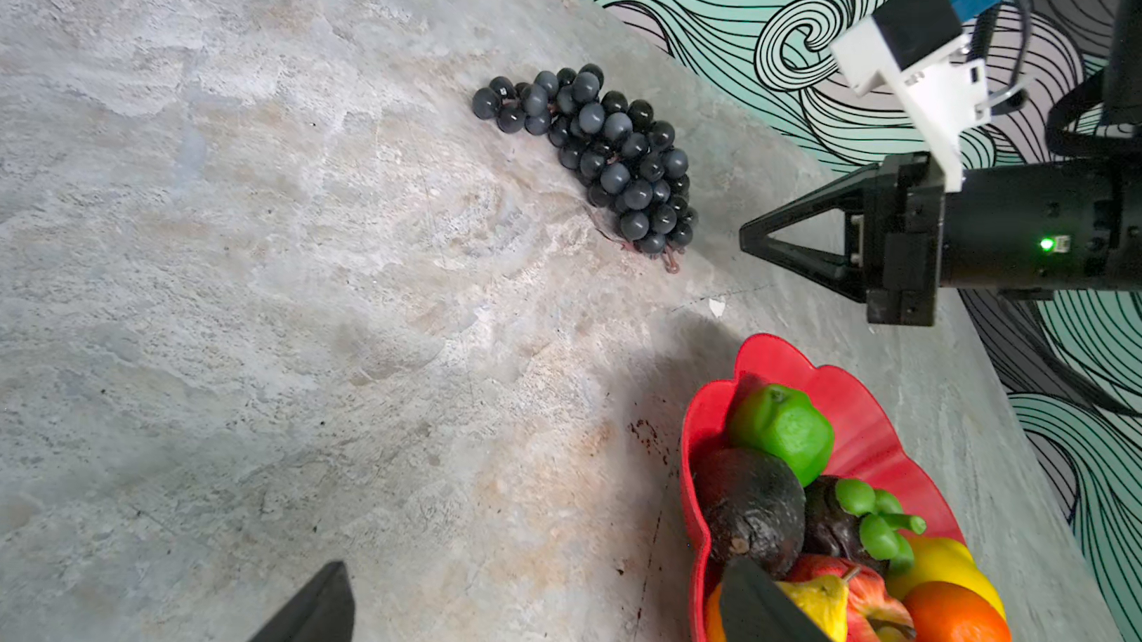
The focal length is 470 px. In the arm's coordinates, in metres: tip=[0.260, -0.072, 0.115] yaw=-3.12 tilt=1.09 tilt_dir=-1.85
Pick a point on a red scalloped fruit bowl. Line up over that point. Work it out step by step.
Red scalloped fruit bowl: at (793, 361)
Where the gripper would land: (385, 597)
Error right in the picture: about 0.228 m
Error up in the picture: about 0.123 m
Picture right, in the arm's axes = (cos(yaw), sin(yaw)) = (cos(-3.12), sin(-3.12)) = (-1.000, -0.022)
Picture up, in the arm's axes = (-sin(yaw), cos(yaw)) = (0.022, -1.000)
Move = error right * picture right + error up * picture up = 0.228 * (-1.000, -0.022) + 0.123 * (0.022, -1.000) = (-0.225, -0.128) m
New position = tip + move = (0.260, -0.072) + (-0.225, -0.128) = (0.035, -0.200) m
Length of the move = sqrt((-0.225)^2 + (-0.128)^2) = 0.259 m
Lined up to begin with (within 0.02 m)? 0.259 >= 0.02, so no
